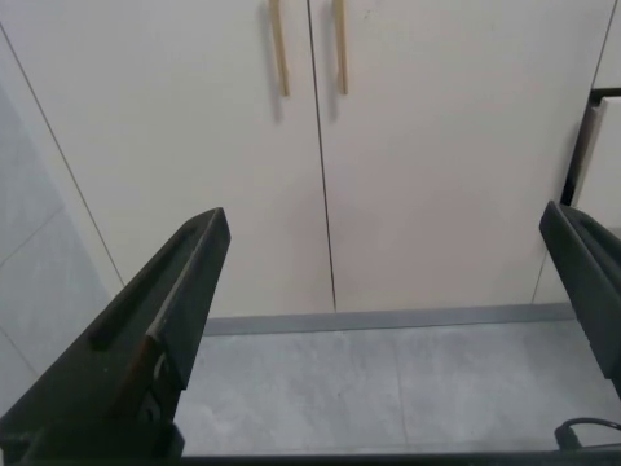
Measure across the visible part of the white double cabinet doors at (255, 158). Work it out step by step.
Real size ~ 77.6 cm
Edge pixels: (65, 158), (568, 158)
Size in the image = 568 - 65 = 503 px
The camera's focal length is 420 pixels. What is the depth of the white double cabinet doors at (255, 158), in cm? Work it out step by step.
Depth = focal length * real size / size in the image = 420 * 77.6 / 503 = 64.8 cm
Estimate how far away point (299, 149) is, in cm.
63.7
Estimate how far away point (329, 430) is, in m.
0.79
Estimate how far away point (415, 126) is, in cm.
62.7
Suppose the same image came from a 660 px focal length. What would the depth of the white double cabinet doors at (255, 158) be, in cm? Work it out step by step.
Depth = focal length * real size / size in the image = 660 * 77.6 / 503 = 101.8 cm
